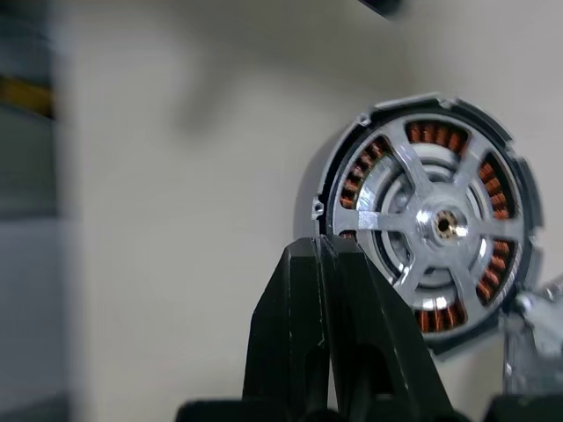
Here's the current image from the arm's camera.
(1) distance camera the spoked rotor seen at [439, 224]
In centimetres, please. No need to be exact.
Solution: 14
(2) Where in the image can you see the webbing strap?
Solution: Not visible
